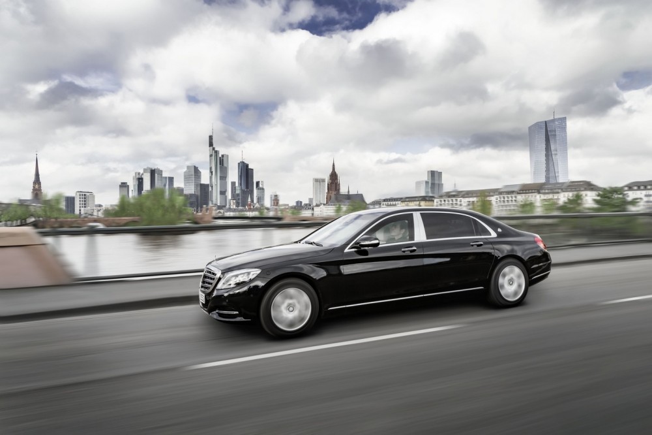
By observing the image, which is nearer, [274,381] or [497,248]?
[274,381]

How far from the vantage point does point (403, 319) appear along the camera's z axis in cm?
591

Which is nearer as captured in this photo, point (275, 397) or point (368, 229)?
point (275, 397)

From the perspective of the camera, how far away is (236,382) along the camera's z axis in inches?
153

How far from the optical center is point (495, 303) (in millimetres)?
6398

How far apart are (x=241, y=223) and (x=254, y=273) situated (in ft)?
16.6

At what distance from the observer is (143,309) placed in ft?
22.8

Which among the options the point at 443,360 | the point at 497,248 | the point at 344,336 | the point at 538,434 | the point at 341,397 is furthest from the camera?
the point at 497,248

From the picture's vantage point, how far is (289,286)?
5141 millimetres

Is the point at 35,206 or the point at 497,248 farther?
the point at 35,206

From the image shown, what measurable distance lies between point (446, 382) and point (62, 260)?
299 inches

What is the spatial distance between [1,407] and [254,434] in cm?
200

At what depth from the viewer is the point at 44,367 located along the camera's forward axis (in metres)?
4.37

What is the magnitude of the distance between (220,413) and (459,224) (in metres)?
4.32

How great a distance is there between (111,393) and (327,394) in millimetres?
1698

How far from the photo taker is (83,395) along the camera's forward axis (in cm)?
365

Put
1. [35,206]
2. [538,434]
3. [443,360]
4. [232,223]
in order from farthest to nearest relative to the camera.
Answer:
[35,206] > [232,223] > [443,360] > [538,434]

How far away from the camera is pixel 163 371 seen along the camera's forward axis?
422 centimetres

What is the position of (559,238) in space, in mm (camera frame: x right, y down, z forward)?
(7082, 642, 14234)

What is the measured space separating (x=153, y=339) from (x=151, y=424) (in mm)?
2334

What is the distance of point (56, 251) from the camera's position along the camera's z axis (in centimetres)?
862

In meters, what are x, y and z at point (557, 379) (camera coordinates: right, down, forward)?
(1.84, 1.29, 3.74)

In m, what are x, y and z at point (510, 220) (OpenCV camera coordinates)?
(5.33, 0.08, 13.59)
